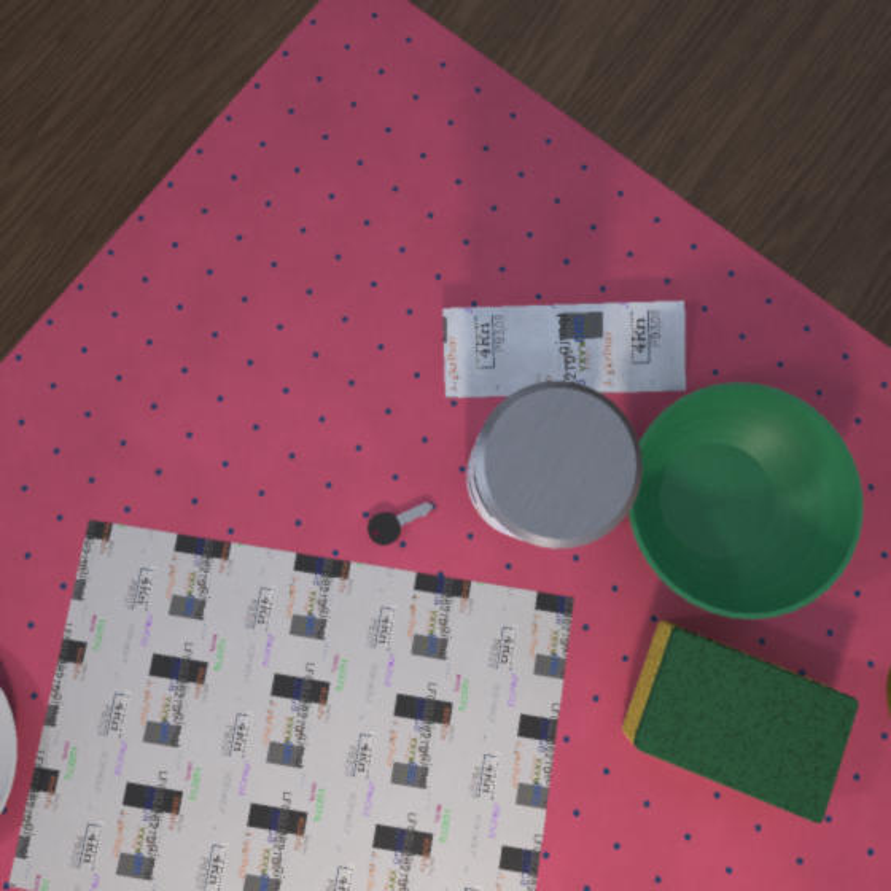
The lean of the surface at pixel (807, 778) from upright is 90 degrees.
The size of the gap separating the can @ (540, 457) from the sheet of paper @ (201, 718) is 0.03 metres.
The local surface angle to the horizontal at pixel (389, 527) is 0 degrees.
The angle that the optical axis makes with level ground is 84 degrees.
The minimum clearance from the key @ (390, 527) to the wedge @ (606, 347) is 0.07 metres.
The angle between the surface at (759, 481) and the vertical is 88 degrees.
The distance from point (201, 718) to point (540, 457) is 0.26 metres.
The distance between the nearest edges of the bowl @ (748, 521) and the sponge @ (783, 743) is 0.02 metres.
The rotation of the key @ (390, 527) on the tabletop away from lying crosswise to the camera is 34 degrees.
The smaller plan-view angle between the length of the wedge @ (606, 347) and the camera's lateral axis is 2 degrees.
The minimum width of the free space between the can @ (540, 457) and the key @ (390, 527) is 0.02 metres.
